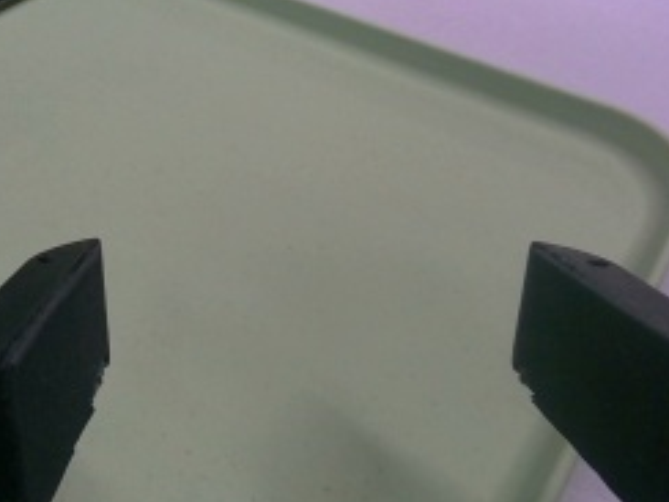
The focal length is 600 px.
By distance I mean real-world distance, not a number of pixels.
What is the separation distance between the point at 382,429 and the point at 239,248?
0.07 m

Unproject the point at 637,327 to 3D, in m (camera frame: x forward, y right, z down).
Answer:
(0.080, 0.037, 0.010)

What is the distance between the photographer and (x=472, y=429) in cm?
14.6

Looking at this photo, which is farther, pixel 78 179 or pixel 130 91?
pixel 130 91

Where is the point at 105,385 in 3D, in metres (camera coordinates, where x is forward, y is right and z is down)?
(0.142, -0.057, 0.033)

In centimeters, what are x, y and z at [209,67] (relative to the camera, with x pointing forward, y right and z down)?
(23.8, -5.1, -7.5)

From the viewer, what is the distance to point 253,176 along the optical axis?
0.645ft

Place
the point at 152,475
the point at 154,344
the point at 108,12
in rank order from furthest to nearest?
the point at 108,12 > the point at 154,344 > the point at 152,475

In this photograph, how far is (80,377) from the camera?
80mm

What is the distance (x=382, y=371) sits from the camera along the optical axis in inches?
6.06

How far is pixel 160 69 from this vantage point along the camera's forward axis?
234mm

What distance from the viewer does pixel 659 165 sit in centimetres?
20.4

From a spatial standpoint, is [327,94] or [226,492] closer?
[226,492]

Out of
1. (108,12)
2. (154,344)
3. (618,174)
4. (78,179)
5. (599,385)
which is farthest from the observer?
(108,12)

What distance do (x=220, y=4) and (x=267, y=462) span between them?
0.701 ft

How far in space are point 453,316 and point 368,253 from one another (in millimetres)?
30

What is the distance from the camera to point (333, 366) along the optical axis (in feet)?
0.50

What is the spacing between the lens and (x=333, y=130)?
216 millimetres

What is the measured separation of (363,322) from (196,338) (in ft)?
0.15

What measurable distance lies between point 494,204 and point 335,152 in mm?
55

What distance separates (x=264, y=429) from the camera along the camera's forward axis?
0.458 ft

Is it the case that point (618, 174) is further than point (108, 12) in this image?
No

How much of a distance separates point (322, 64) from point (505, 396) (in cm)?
15.1
